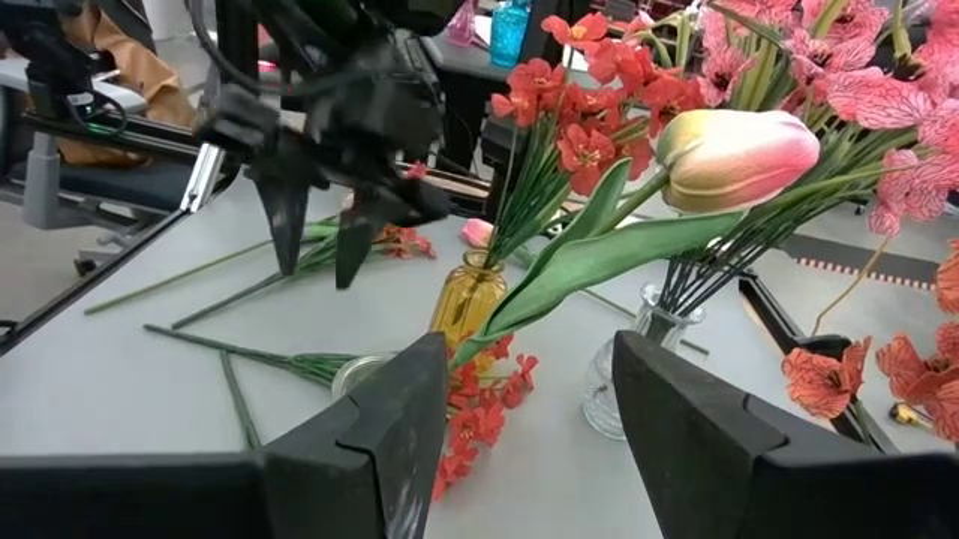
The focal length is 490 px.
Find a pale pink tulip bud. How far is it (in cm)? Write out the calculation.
Location: (733, 157)
Opposite edges: (737, 111), (737, 211)
Size in the image = 211 - 111 = 100 px
Physical size: about 3.0 cm
Depth = focal length * physical size / size in the image = 490 * 3.0 / 100 = 14.7 cm
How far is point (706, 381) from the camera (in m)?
0.079
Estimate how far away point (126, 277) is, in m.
0.442
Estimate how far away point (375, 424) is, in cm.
6.5
